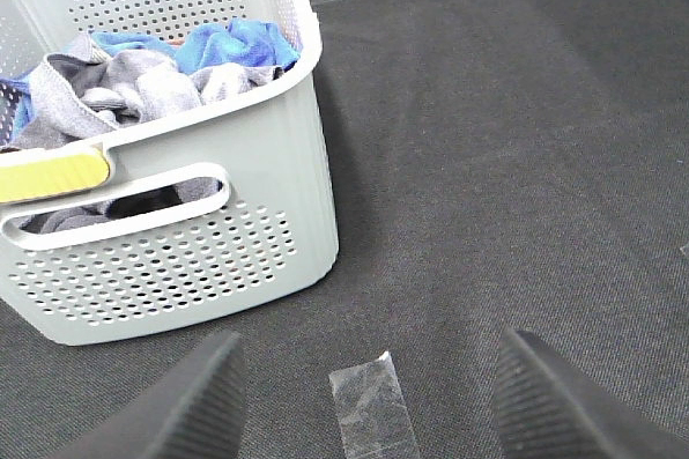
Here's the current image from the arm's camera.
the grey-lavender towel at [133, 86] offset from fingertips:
17 cm left, then 1 cm up, then 34 cm forward
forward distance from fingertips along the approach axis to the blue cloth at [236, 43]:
42 cm
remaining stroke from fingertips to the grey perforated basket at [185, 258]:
23 cm
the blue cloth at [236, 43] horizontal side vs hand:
Left
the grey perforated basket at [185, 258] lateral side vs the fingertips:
Left
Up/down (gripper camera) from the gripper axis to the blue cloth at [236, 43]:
Up
